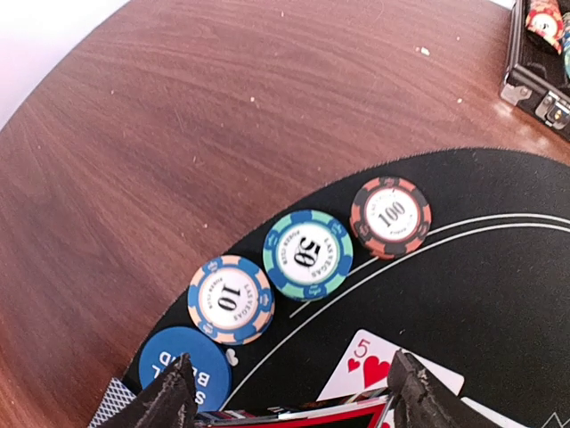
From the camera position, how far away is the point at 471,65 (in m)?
0.19

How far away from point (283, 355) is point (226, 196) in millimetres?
88

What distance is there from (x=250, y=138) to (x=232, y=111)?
0.03m

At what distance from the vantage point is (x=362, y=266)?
14.1 centimetres

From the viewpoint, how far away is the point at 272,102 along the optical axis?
7.40 inches

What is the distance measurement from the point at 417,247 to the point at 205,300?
0.10m

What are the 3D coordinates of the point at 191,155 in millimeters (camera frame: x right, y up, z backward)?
(-60, 34, -177)

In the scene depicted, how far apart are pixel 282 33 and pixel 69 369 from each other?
28.5cm

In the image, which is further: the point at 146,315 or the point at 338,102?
the point at 338,102

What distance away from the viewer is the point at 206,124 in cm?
18.6

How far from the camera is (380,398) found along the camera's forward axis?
0.08 meters

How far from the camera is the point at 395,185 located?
14.4 centimetres

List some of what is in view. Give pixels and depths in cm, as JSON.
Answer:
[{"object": "blue button", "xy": [207, 358], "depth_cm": 12.6}]

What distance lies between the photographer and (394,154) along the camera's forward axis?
166 mm

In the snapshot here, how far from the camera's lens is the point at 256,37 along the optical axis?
21.9 cm

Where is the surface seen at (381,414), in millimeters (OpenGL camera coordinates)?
(30, -65, -80)

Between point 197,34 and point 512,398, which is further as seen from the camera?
point 197,34

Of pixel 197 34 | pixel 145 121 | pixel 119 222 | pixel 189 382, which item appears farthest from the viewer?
pixel 197 34
